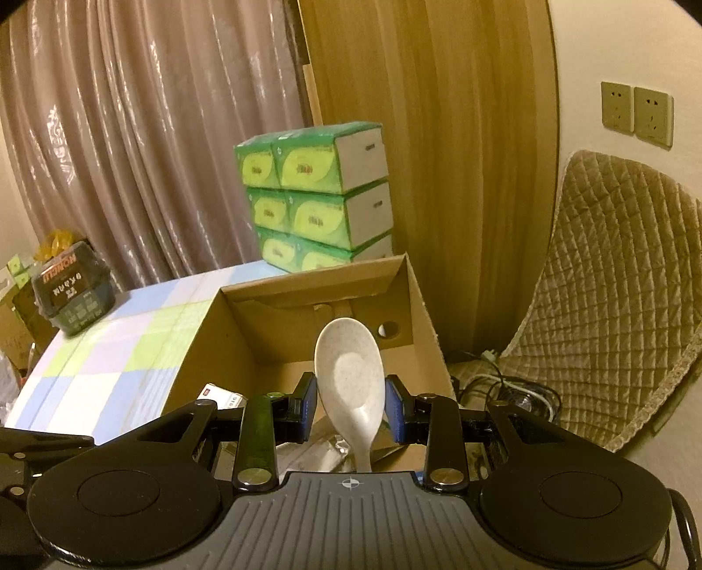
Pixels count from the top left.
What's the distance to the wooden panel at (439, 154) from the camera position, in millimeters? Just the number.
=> 564
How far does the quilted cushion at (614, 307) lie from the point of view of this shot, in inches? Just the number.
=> 16.4
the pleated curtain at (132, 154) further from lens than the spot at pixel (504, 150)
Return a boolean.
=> True
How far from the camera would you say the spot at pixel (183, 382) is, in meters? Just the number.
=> 0.250
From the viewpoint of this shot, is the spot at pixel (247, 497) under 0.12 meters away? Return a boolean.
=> True
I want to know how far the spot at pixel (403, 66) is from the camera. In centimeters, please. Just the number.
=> 46.2
